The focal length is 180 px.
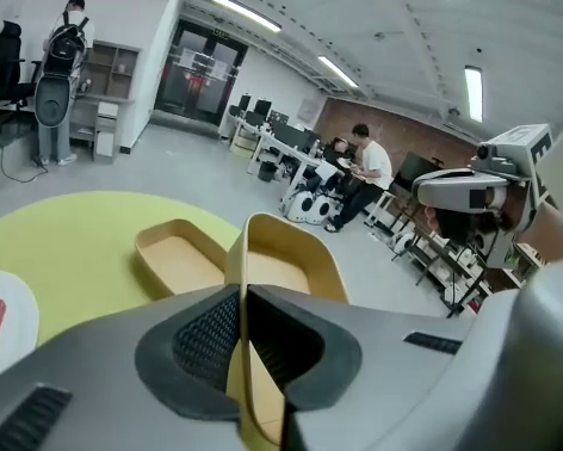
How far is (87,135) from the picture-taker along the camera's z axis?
3.611 ft

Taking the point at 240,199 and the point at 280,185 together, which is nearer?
the point at 240,199

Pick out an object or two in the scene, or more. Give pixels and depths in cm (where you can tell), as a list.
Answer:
- empty container [180,253]: 28.6 cm
- held container [288,260]

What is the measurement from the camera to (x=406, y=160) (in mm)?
3567

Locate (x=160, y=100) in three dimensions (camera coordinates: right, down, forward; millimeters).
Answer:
(-2779, -2910, 2974)

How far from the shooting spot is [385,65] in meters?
2.401

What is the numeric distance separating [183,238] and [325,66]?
5073mm

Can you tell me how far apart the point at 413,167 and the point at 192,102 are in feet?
17.576

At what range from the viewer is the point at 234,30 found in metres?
2.411

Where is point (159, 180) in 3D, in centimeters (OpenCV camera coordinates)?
(-128.7, -44.9, 158.3)

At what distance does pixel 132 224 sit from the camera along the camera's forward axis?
273mm

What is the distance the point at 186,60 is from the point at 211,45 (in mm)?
706

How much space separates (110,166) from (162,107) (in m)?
3.028

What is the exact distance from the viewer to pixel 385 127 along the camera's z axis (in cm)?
395.2

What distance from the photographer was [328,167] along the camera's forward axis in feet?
7.060

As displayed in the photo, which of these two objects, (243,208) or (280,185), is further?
(280,185)

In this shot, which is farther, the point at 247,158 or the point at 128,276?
the point at 247,158

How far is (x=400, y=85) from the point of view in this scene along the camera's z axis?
2860 millimetres
